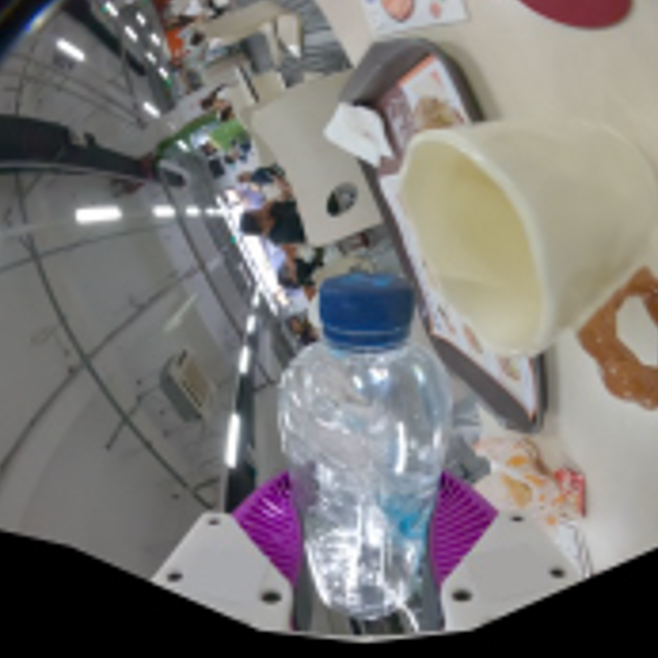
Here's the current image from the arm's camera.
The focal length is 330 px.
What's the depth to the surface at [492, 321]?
133 mm.
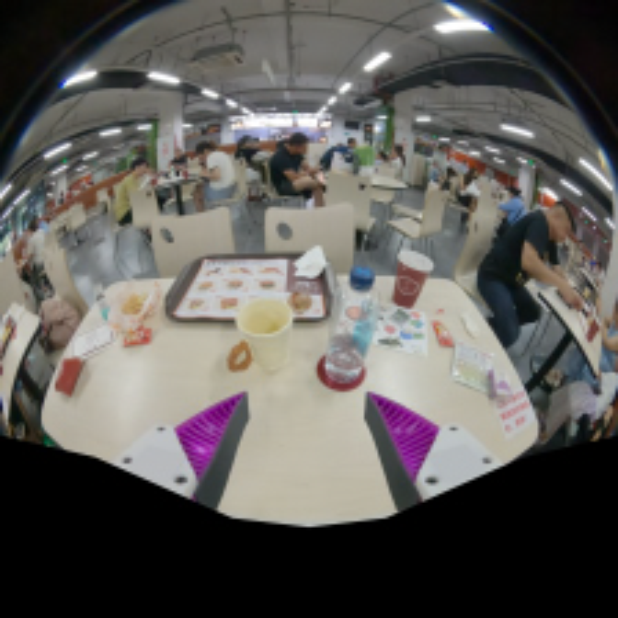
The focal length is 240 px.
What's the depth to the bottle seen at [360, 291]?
301 mm.
